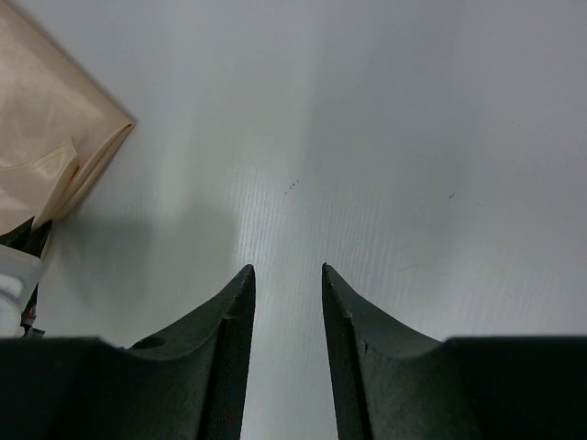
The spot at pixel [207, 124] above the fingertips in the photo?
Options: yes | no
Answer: yes
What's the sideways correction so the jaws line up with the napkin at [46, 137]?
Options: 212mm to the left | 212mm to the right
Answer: 212mm to the left
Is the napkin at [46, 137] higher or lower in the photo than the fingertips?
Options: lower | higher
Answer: higher
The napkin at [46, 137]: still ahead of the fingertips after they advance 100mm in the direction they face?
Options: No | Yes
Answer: Yes
